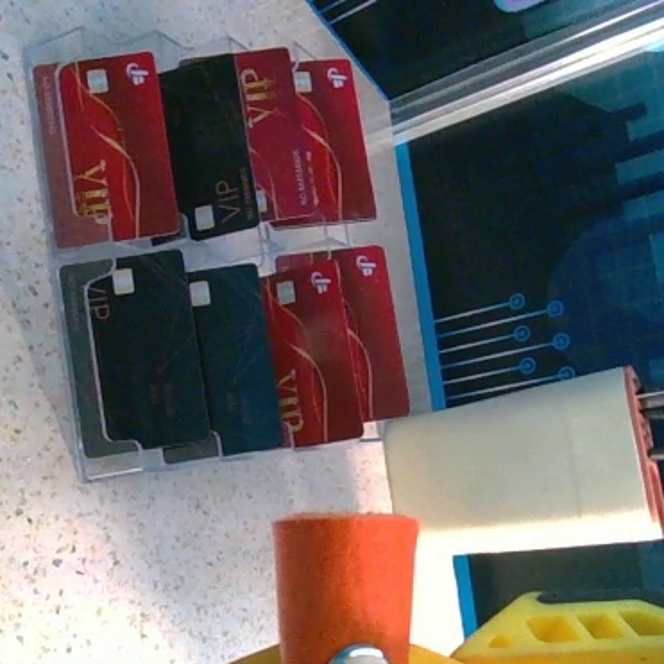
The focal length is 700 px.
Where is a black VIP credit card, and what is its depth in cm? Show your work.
Pixel: (224, 294)
Endpoints: (202, 271), (225, 454)
Size in the image = √((225 − 202)² + (454 − 271)²) = 184 px
Real size ≈ 8.4 cm
Depth = focal length × real size ÷ size in the image = 700 × 8.4 ÷ 184 = 32.0 cm
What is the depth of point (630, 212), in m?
0.732
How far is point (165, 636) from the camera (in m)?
0.326
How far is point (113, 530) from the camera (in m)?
0.309
